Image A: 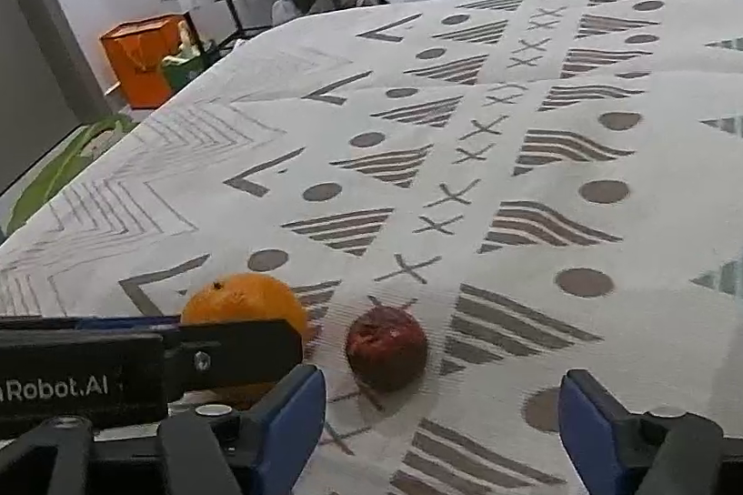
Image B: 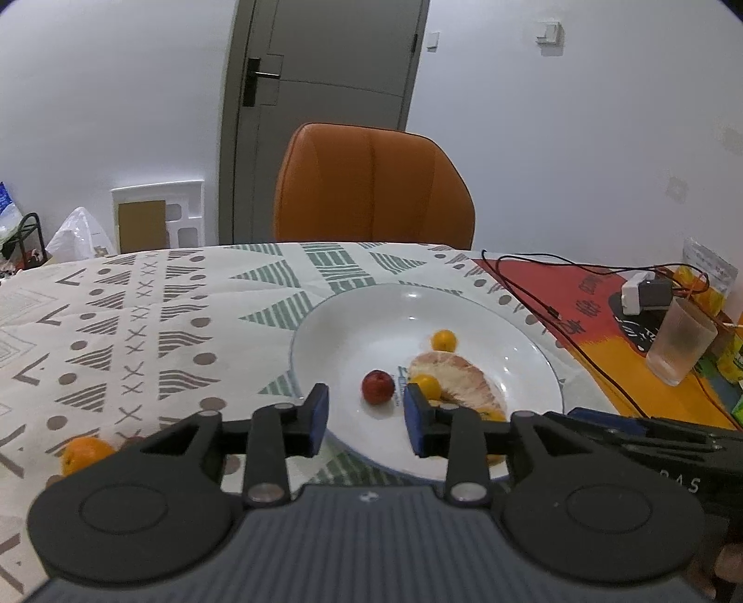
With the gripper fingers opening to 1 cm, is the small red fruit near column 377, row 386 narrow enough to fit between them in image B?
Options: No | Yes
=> No
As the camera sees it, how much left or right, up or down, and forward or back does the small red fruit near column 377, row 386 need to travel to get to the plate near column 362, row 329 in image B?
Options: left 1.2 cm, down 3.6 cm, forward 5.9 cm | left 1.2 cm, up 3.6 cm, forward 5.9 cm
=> left 1.2 cm, up 3.6 cm, forward 5.9 cm
